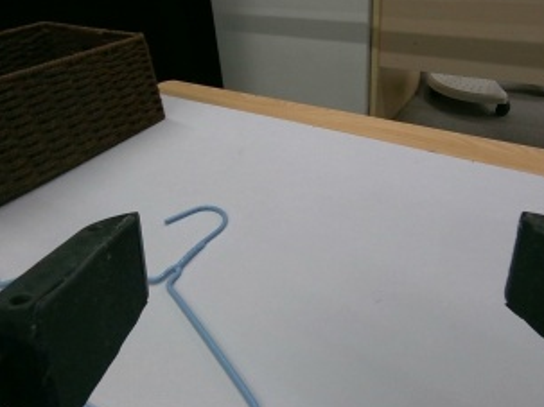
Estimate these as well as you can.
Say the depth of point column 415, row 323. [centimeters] 25.9 cm
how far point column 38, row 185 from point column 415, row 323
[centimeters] 42.9 cm
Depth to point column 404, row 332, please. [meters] 0.255 m
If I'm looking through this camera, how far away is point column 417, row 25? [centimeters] 130.0 cm
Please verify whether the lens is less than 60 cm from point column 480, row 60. Nope
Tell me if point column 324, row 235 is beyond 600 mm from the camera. Nope
